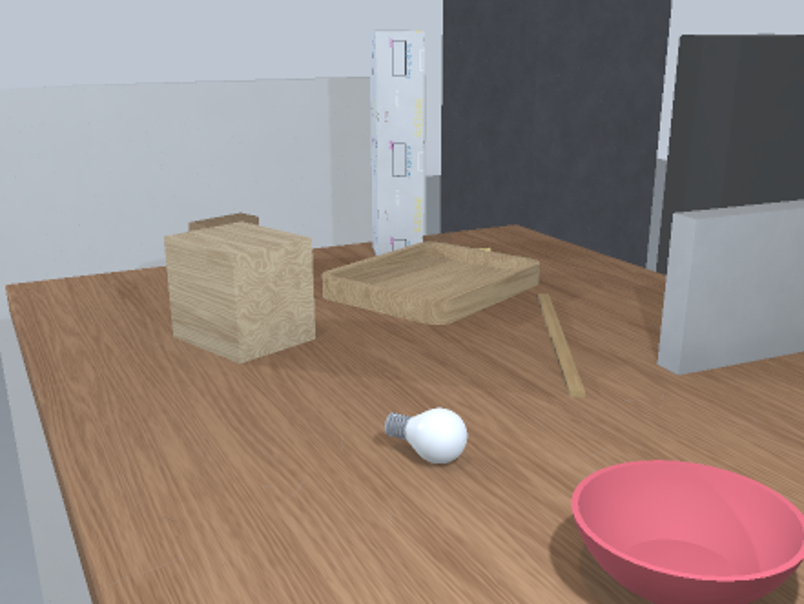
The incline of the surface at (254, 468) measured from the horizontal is 0°.
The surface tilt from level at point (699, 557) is 0°.
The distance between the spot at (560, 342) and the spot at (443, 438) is 22.5 cm.
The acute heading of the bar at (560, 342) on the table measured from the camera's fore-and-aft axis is 3°.
